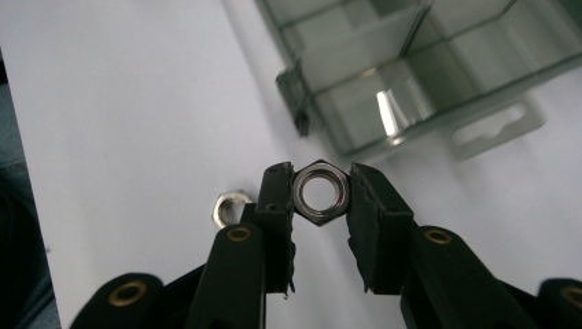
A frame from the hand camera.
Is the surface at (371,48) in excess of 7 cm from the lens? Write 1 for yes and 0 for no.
1
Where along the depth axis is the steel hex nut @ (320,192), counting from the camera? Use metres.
0.15 m
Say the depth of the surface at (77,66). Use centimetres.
19 cm
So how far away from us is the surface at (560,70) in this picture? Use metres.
0.12 m
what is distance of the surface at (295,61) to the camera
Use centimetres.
13 cm
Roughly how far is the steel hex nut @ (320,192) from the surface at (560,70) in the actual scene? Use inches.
5 in
